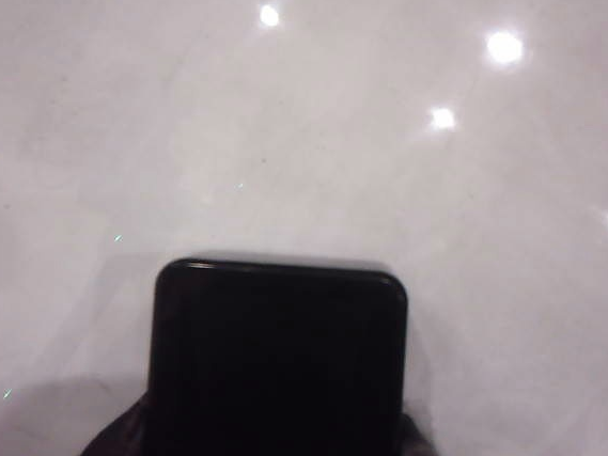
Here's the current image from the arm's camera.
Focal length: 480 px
Estimate the distance between the camera and point (x=494, y=233). Answer: 10.9 cm
Check whether the distance from the camera to point (x=225, y=451) exceeds 13 cm. Answer: no
Find the depth of point (x=359, y=252). Answer: 11.2 cm
